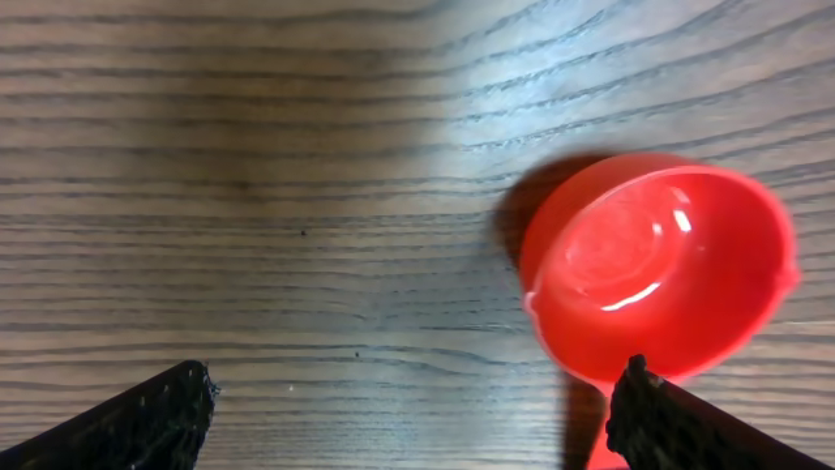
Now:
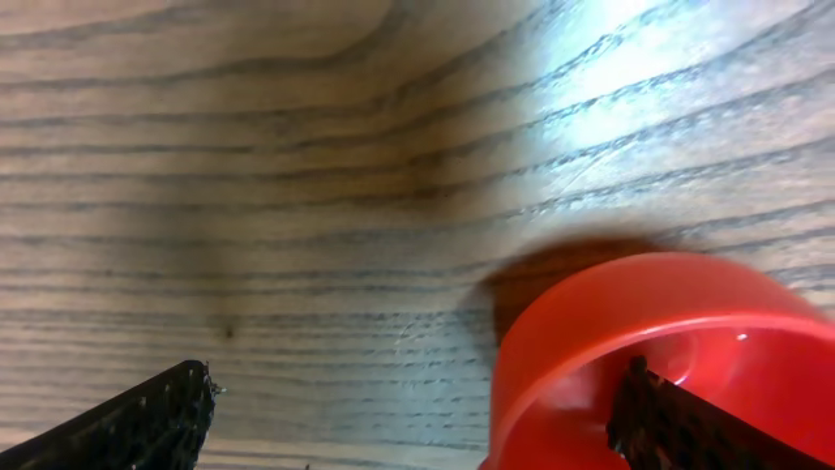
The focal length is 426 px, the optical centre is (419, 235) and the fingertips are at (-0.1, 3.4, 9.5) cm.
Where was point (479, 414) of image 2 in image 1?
[501, 299]
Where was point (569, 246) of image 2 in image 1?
[573, 160]
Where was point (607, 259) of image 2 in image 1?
[602, 159]
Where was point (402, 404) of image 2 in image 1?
[441, 293]
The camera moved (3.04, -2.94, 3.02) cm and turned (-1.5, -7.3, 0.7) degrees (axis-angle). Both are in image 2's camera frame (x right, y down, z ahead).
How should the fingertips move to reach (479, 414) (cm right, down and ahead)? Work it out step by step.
Match in image 1: (501, 299)
Lens distortion: small
With the camera's turn undone = (501, 299) rotated by (1.5, 7.3, -0.7) degrees = (559, 288)
Parallax in y = 288 - 414 = -126 px
Pixels from centre = 288 - 235 = 53 px
Depth = (focal length * move down - pixels from centre * move ahead) / parallax = (426 * (-2.94) - 53 * 3.02) / (-126) = (-1252.44 - 160.06) / (-126) = -1412.5 / (-126) = 11.2 cm
Right of the camera = (x - centre x) * depth / focal length = (479 - 419) * 11.2 / 426 = 1.6 cm
Down from the camera = (y - centre y) * depth / focal length = (414 - 235) * 11.2 / 426 = 4.7 cm
From the fingertips = (right, down, depth) - fingertips = (1.6, 4.7, 11.2) - (-0.1, 3.4, 9.5) = (1.7, 1.3, 1.7) cm
Would the fingertips close on that exact spot? no
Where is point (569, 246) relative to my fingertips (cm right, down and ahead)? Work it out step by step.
Match in image 1: (573, 160)
Lens distortion: small
With the camera's turn undone = (573, 160) rotated by (1.5, 7.3, -0.7) degrees = (638, 141)
Parallax in y = 141 - 246 = -105 px
Pixels from centre = 141 - 235 = -94 px
Depth = (focal length * move down - pixels from centre * move ahead) / parallax = (426 * (-2.94) - (-94) * 3.02) / (-105) = (-1252.44 - (-283.88)) / (-105) = -968.56 / (-105) = 9.2 cm
Right of the camera = (x - centre x) * depth / focal length = (569 - 419) * 9.2 / 426 = 3.2 cm
Down from the camera = (y - centre y) * depth / focal length = (246 - 235) * 9.2 / 426 = 0.2 cm
From the fingertips = (right, down, depth) - fingertips = (3.2, 0.2, 9.2) - (-0.1, 3.4, 9.5) = (3.3, -3.2, -0.3) cm
Would the fingertips close on that exact spot? no
